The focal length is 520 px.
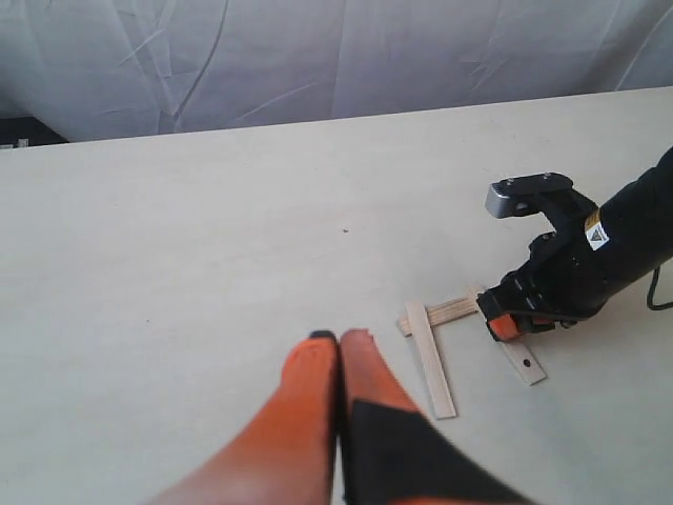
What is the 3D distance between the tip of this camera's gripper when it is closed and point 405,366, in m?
0.379

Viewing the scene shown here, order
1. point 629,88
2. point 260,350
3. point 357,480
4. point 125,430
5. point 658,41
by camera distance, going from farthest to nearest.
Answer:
point 629,88 → point 658,41 → point 260,350 → point 125,430 → point 357,480

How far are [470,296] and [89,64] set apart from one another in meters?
0.578

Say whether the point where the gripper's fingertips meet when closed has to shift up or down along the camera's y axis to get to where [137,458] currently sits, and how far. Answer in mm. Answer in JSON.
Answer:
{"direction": "down", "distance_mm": 142}

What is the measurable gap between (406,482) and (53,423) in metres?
0.428

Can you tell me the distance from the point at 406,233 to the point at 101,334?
330mm

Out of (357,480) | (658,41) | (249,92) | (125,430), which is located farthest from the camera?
(658,41)

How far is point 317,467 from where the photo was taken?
0.067 meters

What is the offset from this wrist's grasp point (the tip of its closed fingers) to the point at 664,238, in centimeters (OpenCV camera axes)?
(20.8, -2.6, 21.3)

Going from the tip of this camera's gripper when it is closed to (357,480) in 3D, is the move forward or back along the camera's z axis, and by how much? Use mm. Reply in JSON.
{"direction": "back", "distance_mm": 51}

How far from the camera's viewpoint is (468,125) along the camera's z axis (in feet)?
2.484

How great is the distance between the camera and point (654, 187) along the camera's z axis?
327 millimetres

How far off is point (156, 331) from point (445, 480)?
1.461 ft

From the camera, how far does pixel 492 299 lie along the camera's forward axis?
0.469 m

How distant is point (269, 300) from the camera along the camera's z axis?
19.99 inches

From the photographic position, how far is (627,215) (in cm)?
34.7

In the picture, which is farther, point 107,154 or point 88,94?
point 88,94

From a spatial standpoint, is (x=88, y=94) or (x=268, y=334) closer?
(x=268, y=334)

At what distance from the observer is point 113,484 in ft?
1.258

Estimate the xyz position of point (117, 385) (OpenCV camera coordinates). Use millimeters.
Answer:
(-180, 129, 432)

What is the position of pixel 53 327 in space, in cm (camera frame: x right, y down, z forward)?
(-24.7, 8.6, 45.8)

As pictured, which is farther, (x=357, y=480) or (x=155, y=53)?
(x=155, y=53)

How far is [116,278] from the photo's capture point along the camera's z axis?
0.500 m

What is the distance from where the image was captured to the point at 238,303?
50.1 centimetres

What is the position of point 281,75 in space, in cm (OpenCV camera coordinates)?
(-8.2, -23.5, 79.1)

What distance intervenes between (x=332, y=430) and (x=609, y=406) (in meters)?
0.480

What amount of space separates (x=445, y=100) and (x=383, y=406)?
2.948 ft
